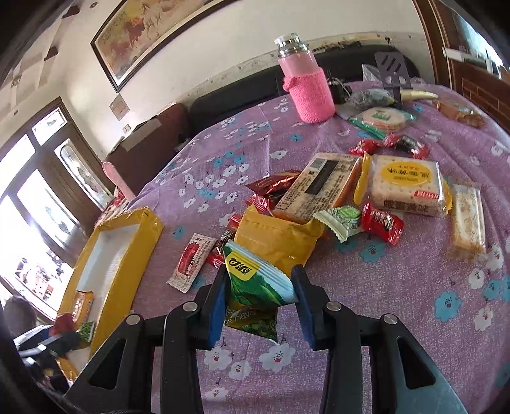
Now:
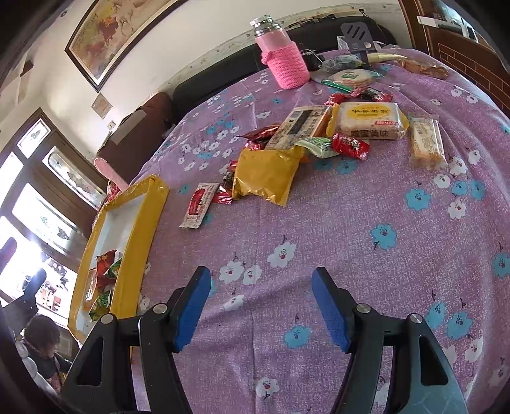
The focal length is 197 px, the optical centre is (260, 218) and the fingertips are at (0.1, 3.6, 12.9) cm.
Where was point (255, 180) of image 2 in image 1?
[259, 254]
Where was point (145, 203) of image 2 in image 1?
[135, 239]
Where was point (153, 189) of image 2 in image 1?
[145, 226]
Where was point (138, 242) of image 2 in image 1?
[124, 281]
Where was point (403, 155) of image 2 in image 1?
[440, 241]
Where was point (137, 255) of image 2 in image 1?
[122, 296]
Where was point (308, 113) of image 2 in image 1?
[333, 165]
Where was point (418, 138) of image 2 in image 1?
[460, 218]
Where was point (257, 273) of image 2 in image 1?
[245, 370]
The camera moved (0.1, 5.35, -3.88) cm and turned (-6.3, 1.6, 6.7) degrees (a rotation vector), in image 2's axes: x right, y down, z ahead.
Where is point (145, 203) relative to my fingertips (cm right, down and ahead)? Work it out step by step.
Match in image 1: (135, 239)
Lens distortion: too large to triangulate
Depth by eye ≈ 26.6 cm
Right of the camera ≈ -17.9 cm
Down from the camera ≈ -2.3 cm
Offset = (right, down, depth) − fingertips = (-17.9, -2.3, 26.6) − (0.1, 3.6, 12.9) = (-18.0, -5.9, 13.7) cm
Between the fingers? no
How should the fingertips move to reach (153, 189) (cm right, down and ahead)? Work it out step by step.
Match in image 1: (145, 226)
Lens distortion: too large to triangulate
Depth by eye ≈ 29.2 cm
Right of the camera ≈ -17.9 cm
Down from the camera ≈ -4.9 cm
Offset = (right, down, depth) − fingertips = (-17.9, -4.9, 29.2) − (0.1, 3.6, 12.9) = (-18.0, -8.5, 16.3) cm
Between the fingers? no
